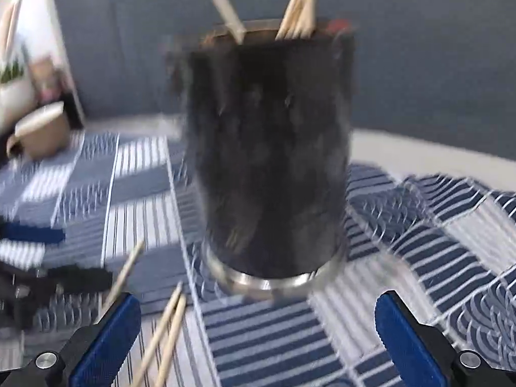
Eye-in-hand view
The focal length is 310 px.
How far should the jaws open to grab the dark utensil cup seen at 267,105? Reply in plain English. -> It's about 9.1 cm across.
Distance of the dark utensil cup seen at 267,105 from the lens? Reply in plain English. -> 13.5 cm.
